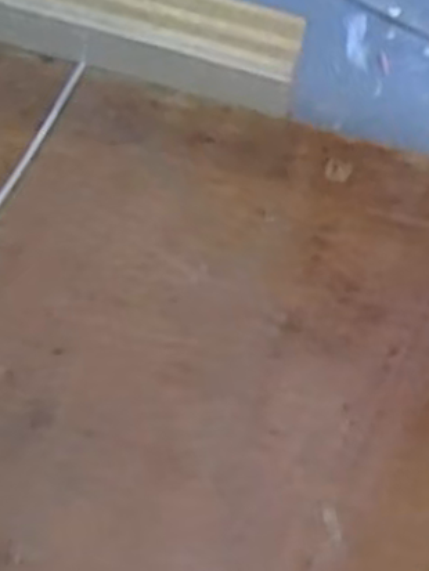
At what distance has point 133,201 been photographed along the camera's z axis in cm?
31.8

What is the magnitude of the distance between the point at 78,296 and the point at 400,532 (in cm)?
12.0

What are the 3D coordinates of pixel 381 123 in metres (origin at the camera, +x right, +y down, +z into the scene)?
(0.189, -0.184, 1.122)

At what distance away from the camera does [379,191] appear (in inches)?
12.48

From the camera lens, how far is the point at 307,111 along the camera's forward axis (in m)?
1.150

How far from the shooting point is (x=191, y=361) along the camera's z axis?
0.304m

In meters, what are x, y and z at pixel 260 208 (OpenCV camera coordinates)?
(0.015, -0.025, 0.318)

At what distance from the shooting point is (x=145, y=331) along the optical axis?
30.7 cm

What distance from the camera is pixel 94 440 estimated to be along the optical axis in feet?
0.979

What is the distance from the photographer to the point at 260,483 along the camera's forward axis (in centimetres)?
29.5

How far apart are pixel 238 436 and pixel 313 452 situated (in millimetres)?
23

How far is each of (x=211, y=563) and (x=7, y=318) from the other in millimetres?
96

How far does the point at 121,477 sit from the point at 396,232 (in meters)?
0.114

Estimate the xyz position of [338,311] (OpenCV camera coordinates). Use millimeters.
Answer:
(38, 8, 307)

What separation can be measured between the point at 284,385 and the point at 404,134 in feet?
2.822

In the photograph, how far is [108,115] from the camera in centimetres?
32.6

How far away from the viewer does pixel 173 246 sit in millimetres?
314

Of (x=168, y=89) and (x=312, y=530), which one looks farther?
(x=168, y=89)

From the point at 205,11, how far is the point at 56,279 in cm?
9.3
